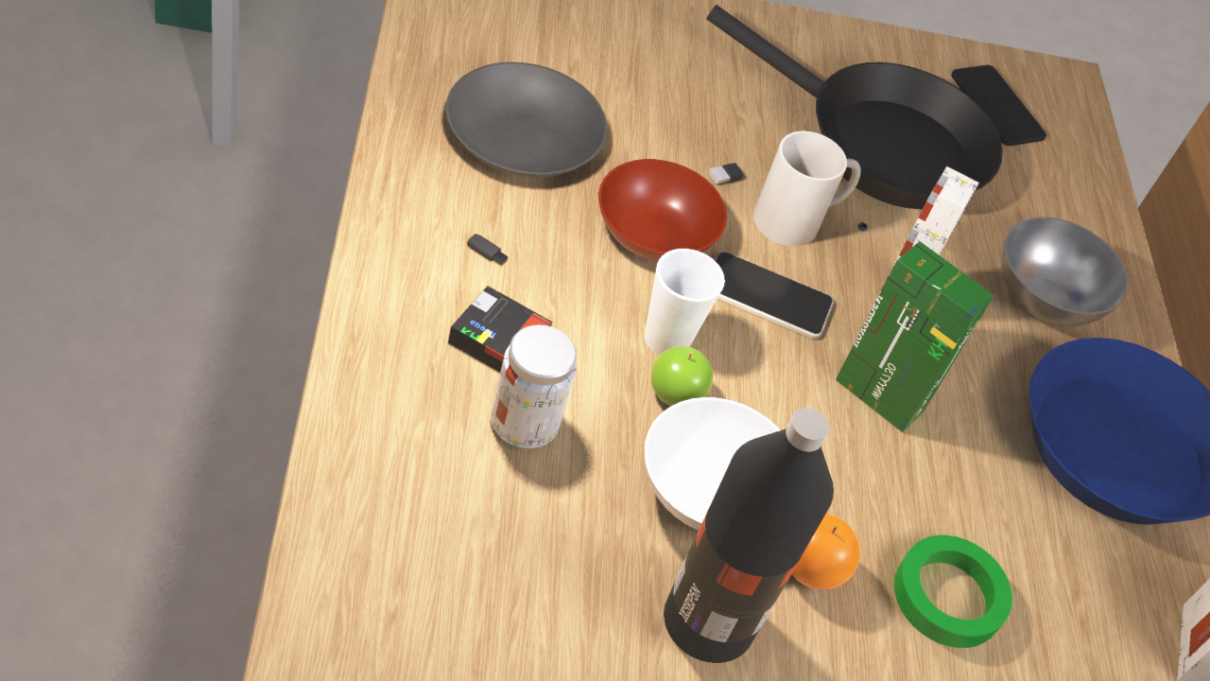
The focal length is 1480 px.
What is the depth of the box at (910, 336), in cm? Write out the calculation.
True span ≈ 9.7 cm
Endpoints: (870, 312), (953, 362)
Apparent span = sqrt((953 - 870)^2 + (362 - 312)^2) = 97 px
Depth = focal length * true span / apparent span = 1480 * 9.7 / 97 = 148.0 cm
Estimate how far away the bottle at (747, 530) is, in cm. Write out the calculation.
True span ≈ 8.4 cm
Endpoints: (709, 508), (799, 559)
Apparent span = sqrt((799 - 709)^2 + (559 - 508)^2) = 103 px
Depth = focal length * true span / apparent span = 1480 * 8.4 / 103 = 120.7 cm
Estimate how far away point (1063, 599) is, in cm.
147.2
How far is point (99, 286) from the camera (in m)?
2.604
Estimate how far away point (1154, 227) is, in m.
2.230
